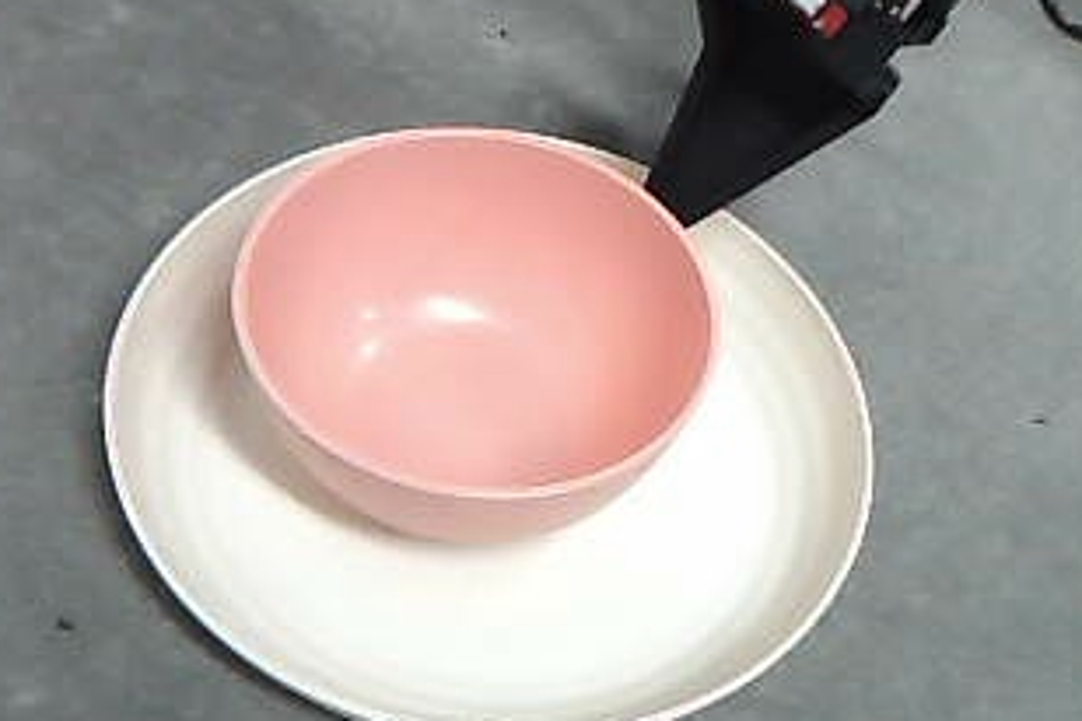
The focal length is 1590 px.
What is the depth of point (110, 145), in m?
0.475
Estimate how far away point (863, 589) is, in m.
0.451
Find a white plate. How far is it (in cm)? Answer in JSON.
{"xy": [614, 624], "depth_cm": 41.6}
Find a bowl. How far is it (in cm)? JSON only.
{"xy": [474, 316], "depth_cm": 45.9}
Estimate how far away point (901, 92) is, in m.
0.579
